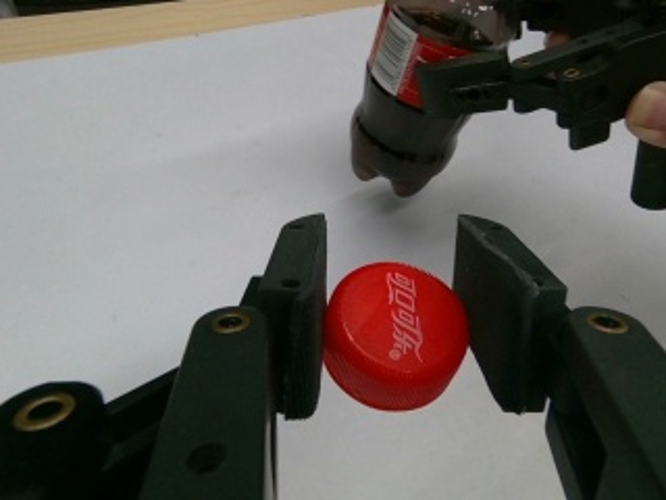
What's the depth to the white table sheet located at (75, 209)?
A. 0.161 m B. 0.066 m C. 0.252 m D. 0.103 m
C. 0.252 m
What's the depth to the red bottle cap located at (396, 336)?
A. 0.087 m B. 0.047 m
A. 0.087 m
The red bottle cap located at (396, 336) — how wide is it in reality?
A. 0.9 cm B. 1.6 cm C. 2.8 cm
C. 2.8 cm
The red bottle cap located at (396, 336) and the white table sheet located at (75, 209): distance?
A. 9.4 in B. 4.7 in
A. 9.4 in
